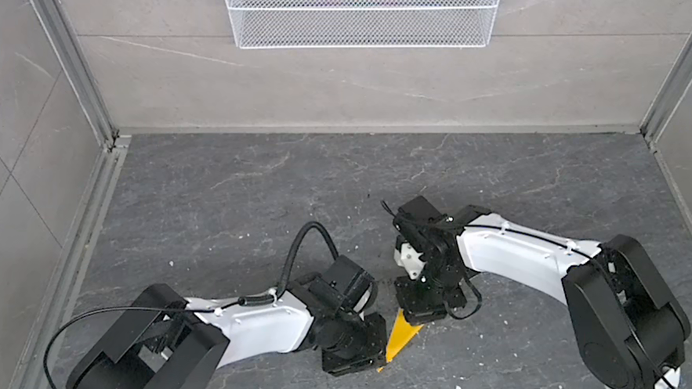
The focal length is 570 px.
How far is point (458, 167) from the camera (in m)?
1.177
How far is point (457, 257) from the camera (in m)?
0.727
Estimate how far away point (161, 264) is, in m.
1.026
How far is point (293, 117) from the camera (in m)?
1.250
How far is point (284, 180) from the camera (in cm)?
115.5
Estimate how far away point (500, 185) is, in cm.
114.7
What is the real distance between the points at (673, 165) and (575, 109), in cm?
24.0
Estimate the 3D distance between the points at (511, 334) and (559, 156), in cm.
43.1
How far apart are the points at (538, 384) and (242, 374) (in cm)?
46.0
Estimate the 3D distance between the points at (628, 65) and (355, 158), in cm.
58.8
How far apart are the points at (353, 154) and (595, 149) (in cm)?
51.4
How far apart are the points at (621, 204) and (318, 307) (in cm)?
72.1
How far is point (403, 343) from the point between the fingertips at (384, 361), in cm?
4.5
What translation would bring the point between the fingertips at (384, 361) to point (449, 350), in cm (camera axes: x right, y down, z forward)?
10.6, -1.3, 1.8
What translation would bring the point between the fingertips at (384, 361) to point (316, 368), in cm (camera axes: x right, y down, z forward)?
-10.8, 1.0, -0.1
